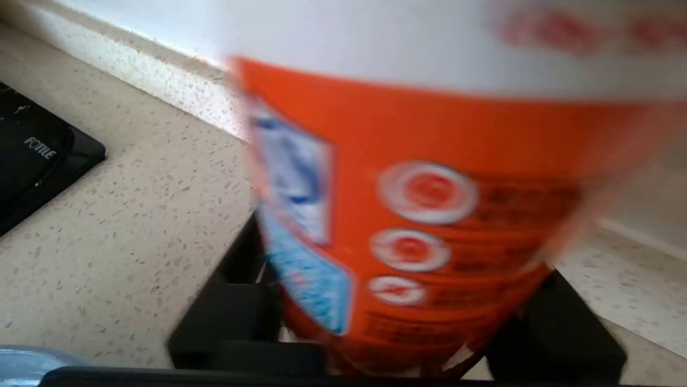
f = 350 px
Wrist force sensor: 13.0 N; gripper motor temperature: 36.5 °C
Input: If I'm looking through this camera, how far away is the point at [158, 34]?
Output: about 23.0 cm
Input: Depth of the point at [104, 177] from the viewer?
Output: about 21.9 cm
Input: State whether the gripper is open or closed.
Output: Open, around an object
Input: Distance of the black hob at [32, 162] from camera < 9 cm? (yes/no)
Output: no
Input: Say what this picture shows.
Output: A blurry orange and white container is held up close between black gripper fingers above a speckled countertop.
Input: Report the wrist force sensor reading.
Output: 13.0 N
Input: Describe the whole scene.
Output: A large orange and white container with a blue and white label and round icons fills the middle of the view, blurred, between the black fingers of a gripper. Behind it is a pale speckled countertop with a raised edge along the wall. A black appliance marked FOTILE sits at the left, and part of a pale bluish, shiny object shows in the bottom left corner.
